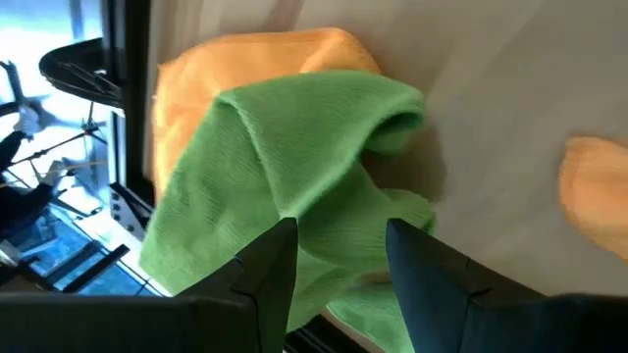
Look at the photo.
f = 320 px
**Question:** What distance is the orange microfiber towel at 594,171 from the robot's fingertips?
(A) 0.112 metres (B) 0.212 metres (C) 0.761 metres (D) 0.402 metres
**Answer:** A

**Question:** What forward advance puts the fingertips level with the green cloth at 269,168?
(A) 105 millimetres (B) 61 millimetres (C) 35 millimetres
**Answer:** C

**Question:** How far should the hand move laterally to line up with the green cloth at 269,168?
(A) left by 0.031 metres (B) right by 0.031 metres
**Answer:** A

